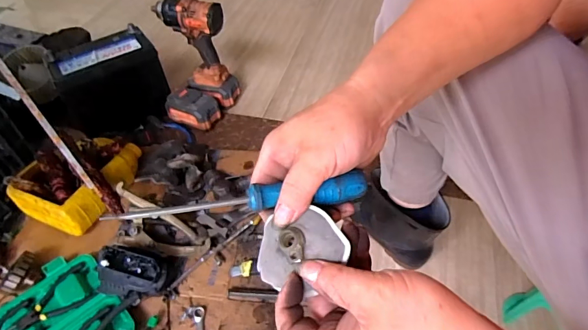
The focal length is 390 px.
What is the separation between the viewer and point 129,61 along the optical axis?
2.987 ft

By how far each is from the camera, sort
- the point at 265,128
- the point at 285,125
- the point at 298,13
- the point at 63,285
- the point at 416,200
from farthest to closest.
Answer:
1. the point at 298,13
2. the point at 265,128
3. the point at 63,285
4. the point at 416,200
5. the point at 285,125

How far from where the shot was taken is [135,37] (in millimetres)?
946

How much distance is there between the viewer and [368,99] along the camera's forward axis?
28.5 centimetres

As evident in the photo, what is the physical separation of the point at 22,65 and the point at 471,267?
3.840ft

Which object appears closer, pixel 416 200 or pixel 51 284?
pixel 416 200

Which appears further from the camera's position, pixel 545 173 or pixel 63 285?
pixel 63 285

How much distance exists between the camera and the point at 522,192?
0.353 meters

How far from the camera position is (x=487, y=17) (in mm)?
306

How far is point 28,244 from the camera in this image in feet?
2.551

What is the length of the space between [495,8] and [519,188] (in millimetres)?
160

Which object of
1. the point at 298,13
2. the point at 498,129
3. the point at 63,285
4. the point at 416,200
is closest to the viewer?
the point at 498,129

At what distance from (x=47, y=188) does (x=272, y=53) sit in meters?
0.755

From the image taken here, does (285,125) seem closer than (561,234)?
Yes

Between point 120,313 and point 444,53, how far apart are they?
0.655 meters

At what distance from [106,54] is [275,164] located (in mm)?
782

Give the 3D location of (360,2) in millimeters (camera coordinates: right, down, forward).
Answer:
(243, -597, 1421)

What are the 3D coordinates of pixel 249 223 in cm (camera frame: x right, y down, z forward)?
(-9.1, 12.1, 79.8)

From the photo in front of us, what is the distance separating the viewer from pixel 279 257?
280 millimetres

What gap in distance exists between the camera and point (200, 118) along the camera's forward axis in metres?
0.976

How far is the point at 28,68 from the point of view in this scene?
1010 mm

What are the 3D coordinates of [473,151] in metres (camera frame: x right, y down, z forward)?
(0.179, -0.013, 0.386)

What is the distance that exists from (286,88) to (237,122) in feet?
0.607
